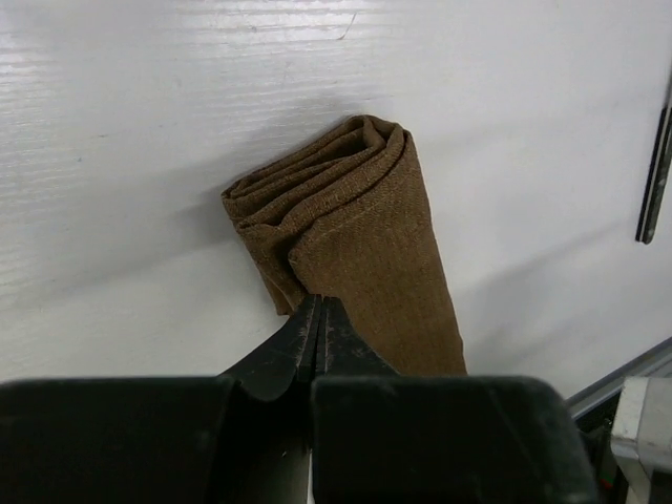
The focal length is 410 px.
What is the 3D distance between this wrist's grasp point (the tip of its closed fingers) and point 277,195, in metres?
0.045

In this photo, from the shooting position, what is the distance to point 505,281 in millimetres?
287

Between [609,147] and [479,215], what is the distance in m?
0.121

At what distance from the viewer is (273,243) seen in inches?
6.01

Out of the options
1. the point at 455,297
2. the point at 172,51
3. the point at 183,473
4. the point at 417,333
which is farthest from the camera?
the point at 455,297

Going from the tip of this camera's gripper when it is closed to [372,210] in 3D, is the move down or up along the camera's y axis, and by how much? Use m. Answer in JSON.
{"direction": "up", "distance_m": 0.035}

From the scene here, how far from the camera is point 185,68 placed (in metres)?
0.144

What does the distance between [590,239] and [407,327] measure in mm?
204

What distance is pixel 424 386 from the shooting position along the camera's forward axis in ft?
0.111

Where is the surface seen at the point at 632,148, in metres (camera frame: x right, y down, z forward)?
(0.215, -0.080, 0.297)

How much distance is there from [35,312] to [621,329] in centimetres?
48.6

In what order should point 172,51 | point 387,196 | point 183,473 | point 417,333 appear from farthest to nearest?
point 417,333, point 387,196, point 172,51, point 183,473

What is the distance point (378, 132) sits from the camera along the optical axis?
6.66 inches

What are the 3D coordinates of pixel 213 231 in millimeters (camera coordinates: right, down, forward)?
(-53, -11, 173)

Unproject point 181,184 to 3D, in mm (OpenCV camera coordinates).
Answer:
(-61, -29, 159)

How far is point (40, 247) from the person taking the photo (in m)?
0.145

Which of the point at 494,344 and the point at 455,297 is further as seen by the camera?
the point at 494,344

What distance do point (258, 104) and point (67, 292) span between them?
0.338 feet

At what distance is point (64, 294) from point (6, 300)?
0.017m

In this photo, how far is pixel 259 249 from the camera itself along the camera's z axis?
0.153 metres

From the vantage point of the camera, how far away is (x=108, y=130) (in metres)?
0.140

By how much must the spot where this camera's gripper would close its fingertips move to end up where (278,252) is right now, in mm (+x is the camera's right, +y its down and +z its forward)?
(-17, -18, 7)

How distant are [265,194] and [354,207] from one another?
0.115 ft

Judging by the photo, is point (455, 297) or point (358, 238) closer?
point (358, 238)

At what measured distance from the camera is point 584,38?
0.231 metres

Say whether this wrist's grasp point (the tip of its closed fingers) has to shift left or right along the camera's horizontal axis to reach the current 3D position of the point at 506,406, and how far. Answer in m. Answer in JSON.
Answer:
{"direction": "right", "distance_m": 0.019}

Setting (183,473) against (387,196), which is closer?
(183,473)
